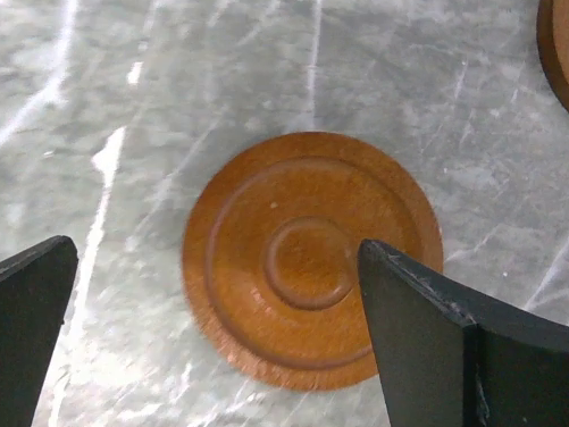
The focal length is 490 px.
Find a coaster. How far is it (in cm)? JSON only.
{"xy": [311, 194], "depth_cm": 20.9}
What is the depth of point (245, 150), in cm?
20.9
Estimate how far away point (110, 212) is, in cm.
21.8
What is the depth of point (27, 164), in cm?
21.8
